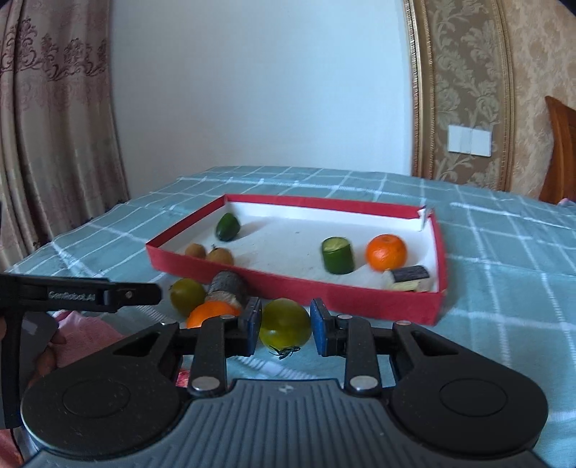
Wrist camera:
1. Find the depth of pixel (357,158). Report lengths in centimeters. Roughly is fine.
88 cm
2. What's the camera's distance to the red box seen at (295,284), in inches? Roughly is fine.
8 in
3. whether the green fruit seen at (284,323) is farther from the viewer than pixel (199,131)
No
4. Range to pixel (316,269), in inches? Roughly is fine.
11 in
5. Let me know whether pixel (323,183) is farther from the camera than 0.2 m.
Yes
